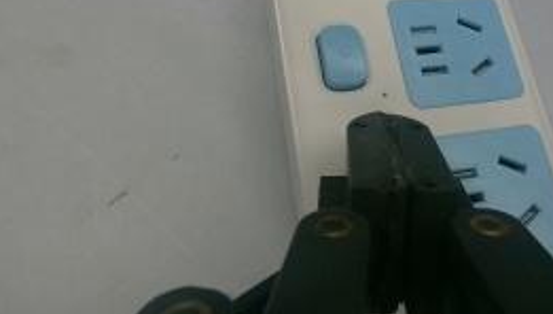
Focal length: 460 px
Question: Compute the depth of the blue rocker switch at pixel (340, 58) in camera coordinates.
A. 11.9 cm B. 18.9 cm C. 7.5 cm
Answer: A. 11.9 cm

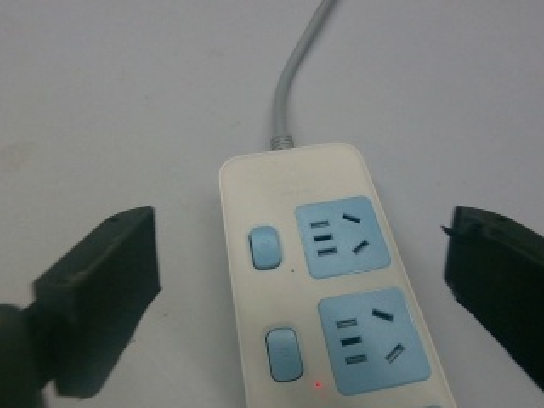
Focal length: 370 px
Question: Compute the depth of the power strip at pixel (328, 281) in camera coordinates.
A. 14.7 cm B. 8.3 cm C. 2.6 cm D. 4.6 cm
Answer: A. 14.7 cm

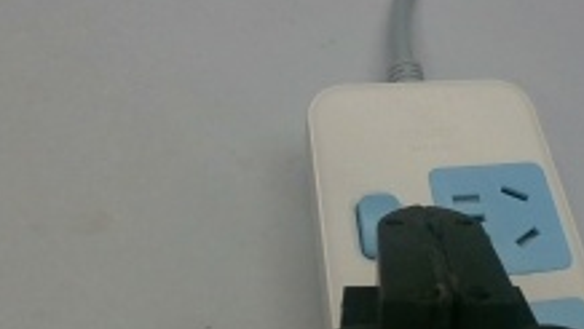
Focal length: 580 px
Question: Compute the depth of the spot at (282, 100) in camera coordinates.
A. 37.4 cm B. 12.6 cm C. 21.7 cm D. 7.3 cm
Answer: C. 21.7 cm

